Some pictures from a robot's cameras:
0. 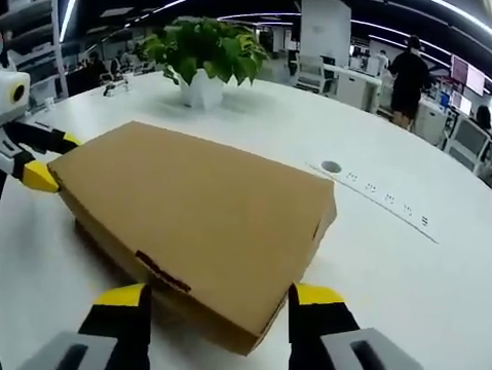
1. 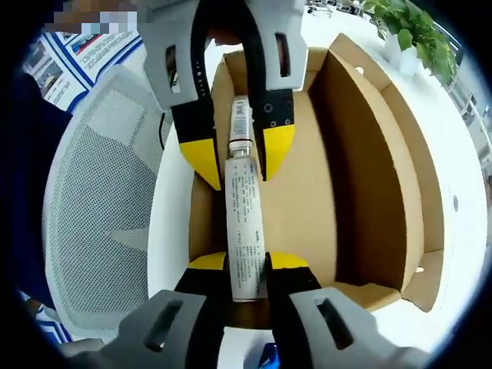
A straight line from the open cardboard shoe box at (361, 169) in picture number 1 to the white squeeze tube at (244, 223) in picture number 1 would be 12.7cm long.
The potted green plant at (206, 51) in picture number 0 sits 49.6cm from the camera.
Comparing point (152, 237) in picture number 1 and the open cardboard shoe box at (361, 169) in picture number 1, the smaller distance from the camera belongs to the open cardboard shoe box at (361, 169) in picture number 1.
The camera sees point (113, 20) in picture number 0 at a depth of 406.8cm.
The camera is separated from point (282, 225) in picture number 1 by 17.0cm.
